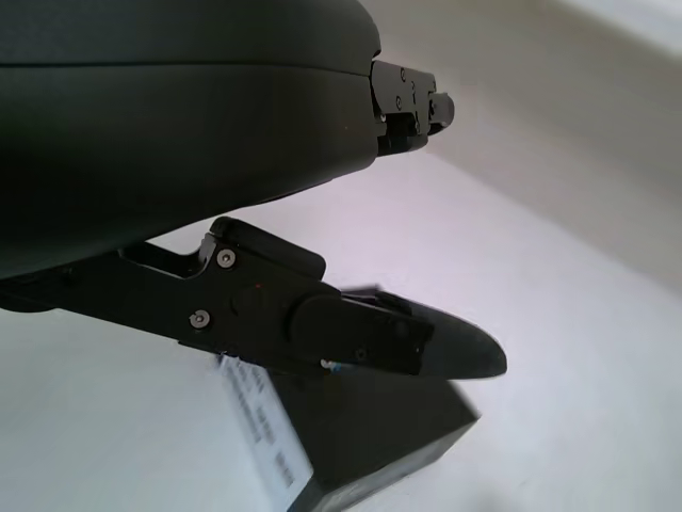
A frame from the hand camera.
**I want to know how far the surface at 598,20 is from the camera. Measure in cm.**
38.9 cm.

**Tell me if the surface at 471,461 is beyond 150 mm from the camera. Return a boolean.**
True

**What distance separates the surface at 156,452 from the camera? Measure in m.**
0.184 m.

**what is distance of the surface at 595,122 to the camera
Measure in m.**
0.432 m.

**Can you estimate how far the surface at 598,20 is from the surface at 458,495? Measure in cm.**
42.6 cm.

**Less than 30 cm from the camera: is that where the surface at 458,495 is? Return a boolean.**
True

